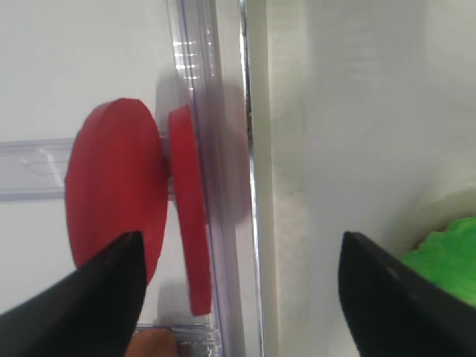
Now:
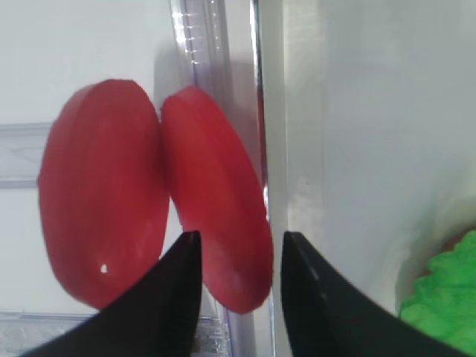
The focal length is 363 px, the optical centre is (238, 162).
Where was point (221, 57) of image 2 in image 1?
[215, 82]
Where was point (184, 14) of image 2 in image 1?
[183, 42]
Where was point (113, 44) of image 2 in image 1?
[120, 70]
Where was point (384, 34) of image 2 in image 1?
[353, 63]
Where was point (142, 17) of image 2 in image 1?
[146, 47]
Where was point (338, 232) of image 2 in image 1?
[319, 237]
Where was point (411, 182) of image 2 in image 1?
[381, 190]
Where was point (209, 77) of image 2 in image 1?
[204, 99]
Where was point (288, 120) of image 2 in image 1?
[274, 136]
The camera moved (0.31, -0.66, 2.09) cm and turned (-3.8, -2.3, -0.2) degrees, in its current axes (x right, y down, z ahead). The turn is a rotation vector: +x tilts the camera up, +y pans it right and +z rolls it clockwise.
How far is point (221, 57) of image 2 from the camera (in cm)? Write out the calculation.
In image 1: (215, 82)
Lens distortion: small
With the camera's turn undone = (215, 82) rotated by (3.8, 2.3, 0.2) degrees = (230, 56)
Parallax in x = 230 - 221 = 9 px, too small to triangulate
Depth ≈ 15.3 cm
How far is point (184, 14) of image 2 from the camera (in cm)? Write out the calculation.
In image 1: (183, 42)
Lens distortion: small
With the camera's turn undone = (183, 42) rotated by (3.8, 2.3, 0.2) degrees = (197, 15)
Parallax in x = 197 - 184 = 13 px
Pixels from centre = 197 - 238 = -41 px
Depth = (focal length * move right - pixels from centre * move ahead) / parallax = (363 * 0.31 - (-41) * 2.09) / 13 = (112.53 - (-85.69)) / 13 = 198.22 / 13 = 15.2 cm
